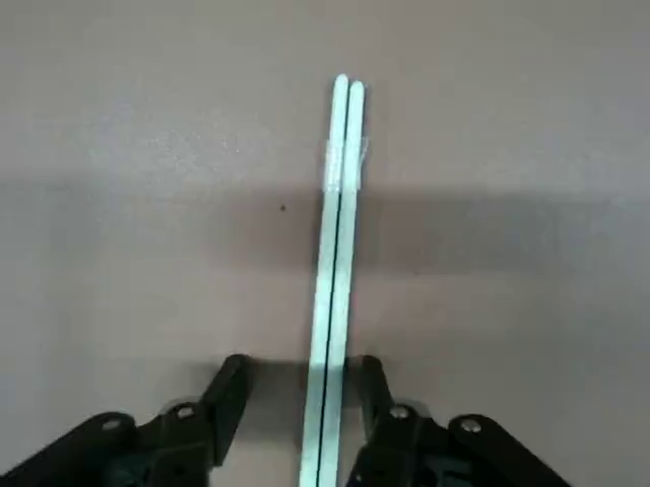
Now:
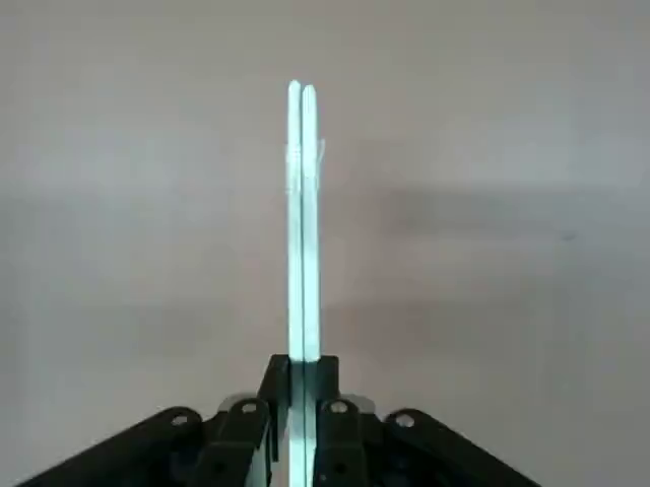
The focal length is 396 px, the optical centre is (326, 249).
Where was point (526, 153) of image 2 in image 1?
out of view
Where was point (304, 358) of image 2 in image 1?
moved
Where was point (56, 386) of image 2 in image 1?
[158, 348]
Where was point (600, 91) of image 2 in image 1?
out of view
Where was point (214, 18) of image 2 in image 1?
out of view
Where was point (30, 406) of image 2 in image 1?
[112, 381]
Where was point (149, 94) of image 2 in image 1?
out of view
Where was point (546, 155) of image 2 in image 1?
out of view
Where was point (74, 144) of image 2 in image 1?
out of view
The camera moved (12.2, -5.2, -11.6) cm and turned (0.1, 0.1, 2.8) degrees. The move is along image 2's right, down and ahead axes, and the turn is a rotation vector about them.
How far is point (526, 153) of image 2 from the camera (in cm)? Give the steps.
Match in image 1: out of view, so can't triangulate
Depth by eye ≈ 25.3 cm
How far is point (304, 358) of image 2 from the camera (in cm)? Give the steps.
Match in image 1: it moved, so can't triangulate
Depth by eye ≈ 14.5 cm
